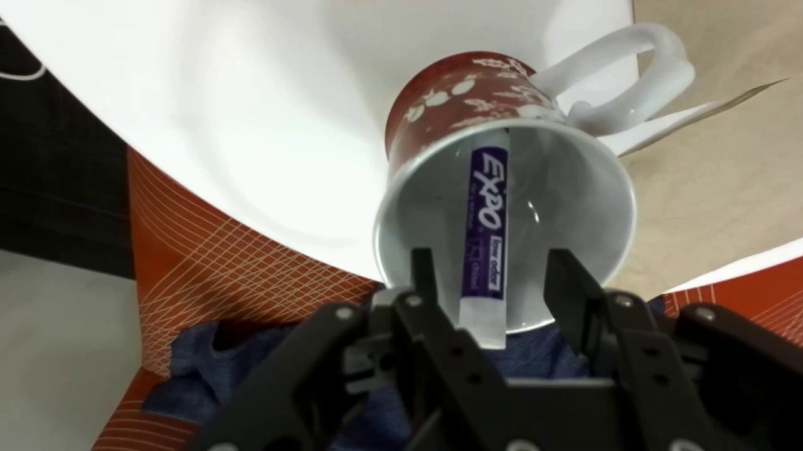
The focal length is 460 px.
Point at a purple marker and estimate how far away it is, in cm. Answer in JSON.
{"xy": [483, 305], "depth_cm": 16.7}
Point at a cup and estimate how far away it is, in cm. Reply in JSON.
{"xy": [478, 93], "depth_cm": 16.7}
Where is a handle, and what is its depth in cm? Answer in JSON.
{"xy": [667, 77], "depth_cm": 14.1}
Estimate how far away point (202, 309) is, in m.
0.68
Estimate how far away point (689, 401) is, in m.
0.08
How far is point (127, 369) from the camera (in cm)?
94.1
